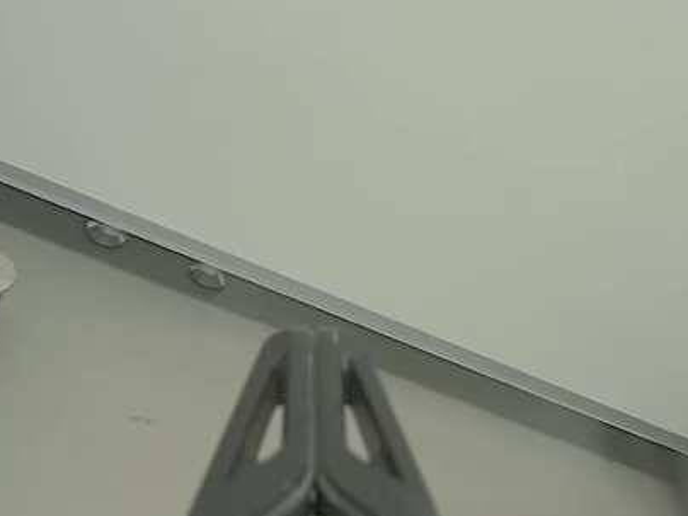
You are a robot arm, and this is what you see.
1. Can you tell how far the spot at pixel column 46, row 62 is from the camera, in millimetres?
601 mm.
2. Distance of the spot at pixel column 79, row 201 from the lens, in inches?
26.5 in.
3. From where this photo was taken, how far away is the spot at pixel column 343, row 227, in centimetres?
68.4 cm.
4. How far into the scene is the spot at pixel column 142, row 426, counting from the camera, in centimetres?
62.5 cm.
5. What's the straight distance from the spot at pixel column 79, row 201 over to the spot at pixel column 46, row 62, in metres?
0.120 m.
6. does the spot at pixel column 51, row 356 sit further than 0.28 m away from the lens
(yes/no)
Yes.
